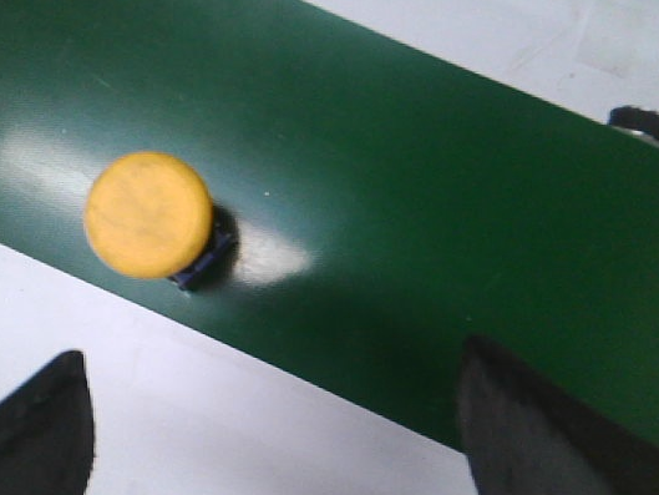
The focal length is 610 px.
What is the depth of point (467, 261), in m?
0.252
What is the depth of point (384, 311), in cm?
25.0
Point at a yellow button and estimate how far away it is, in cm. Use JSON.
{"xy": [150, 203], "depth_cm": 17.0}
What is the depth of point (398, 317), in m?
0.250
